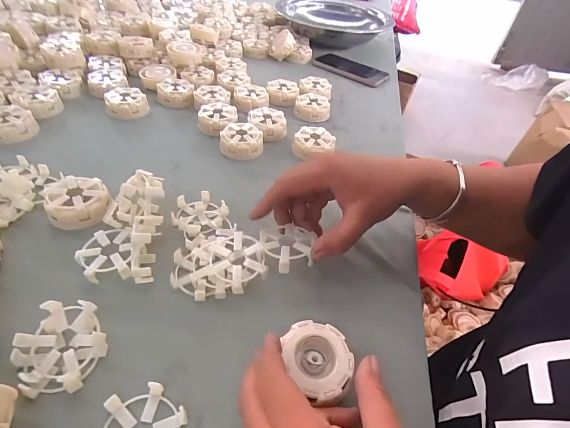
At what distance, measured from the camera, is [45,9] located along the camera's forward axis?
25.30 inches

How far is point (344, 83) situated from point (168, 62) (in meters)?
0.347

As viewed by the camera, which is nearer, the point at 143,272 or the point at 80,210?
the point at 143,272

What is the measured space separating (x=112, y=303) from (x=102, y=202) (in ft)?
0.385

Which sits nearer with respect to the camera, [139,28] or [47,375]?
[47,375]

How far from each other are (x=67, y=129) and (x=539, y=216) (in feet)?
1.944

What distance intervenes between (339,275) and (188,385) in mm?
172

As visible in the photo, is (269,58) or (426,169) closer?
(426,169)

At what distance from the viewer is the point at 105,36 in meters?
0.575

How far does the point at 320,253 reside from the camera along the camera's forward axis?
0.293 metres

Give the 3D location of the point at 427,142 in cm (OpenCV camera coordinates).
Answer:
(79.0, -40.0, 182.0)

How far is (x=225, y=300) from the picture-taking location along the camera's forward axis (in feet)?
1.006

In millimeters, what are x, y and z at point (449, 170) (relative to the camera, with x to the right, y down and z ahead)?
(164, -43, 327)

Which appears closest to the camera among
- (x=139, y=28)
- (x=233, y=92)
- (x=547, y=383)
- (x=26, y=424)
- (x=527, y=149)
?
(x=547, y=383)

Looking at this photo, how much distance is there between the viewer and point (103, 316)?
0.280 meters

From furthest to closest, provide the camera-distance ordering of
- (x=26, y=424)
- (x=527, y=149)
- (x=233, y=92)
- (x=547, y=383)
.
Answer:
(x=527, y=149), (x=233, y=92), (x=26, y=424), (x=547, y=383)

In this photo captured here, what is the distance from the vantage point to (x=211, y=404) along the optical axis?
9.70 inches

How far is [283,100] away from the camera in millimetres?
585

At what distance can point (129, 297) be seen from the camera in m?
0.296

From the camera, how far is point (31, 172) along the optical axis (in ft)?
1.249

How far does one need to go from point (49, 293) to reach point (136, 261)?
8.9 cm

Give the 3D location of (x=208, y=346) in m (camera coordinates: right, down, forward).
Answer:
(-0.066, 0.114, 0.280)

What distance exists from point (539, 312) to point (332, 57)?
0.714 metres
